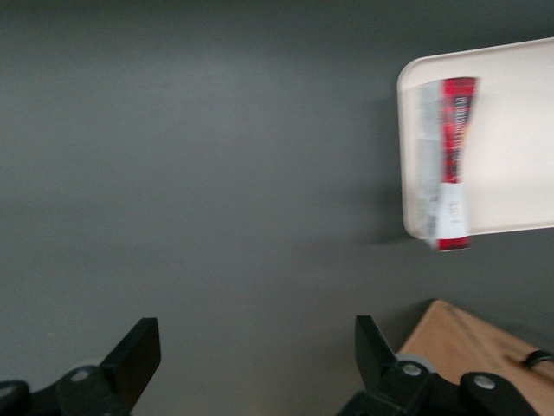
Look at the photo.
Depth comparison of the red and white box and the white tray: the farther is the white tray.
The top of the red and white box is 110 mm above the table.
